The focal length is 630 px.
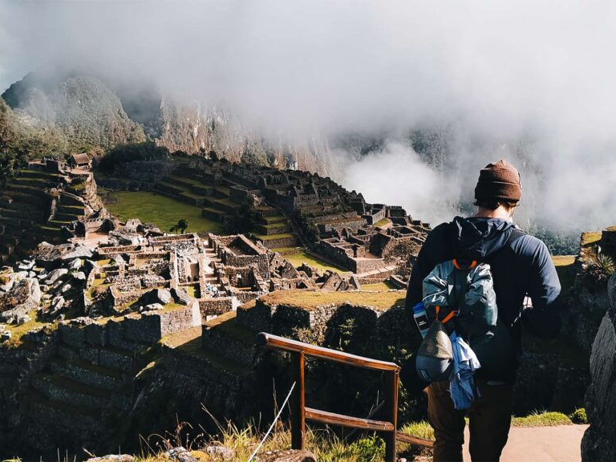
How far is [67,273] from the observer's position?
21.3m

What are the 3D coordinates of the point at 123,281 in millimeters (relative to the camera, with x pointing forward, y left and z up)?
(19299, 5660, -1535)

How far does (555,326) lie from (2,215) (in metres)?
51.6

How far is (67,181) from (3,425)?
121 ft

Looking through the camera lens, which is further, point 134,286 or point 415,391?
point 134,286

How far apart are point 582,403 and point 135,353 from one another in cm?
1095

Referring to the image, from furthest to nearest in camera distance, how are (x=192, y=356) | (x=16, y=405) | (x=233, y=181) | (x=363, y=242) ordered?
1. (x=233, y=181)
2. (x=363, y=242)
3. (x=16, y=405)
4. (x=192, y=356)

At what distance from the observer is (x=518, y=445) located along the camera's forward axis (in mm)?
6977

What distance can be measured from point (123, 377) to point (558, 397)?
35.2 ft

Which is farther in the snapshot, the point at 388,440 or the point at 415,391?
the point at 388,440

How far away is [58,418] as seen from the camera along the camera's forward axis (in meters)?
16.7

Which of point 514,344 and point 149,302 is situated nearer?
point 514,344

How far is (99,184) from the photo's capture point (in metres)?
67.7

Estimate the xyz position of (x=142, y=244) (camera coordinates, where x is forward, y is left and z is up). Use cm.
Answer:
(2643, 694, -56)

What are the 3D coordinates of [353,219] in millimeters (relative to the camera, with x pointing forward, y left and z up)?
(49925, -3576, 918)

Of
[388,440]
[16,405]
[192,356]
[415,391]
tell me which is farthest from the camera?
[16,405]

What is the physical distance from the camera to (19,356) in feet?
59.2

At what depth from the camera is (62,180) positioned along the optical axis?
170 ft

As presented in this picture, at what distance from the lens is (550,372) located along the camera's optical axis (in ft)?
39.6

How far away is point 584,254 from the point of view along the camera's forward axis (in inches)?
555

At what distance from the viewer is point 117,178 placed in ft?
229

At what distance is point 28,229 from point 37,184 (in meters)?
7.99

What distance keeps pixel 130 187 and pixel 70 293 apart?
1864 inches
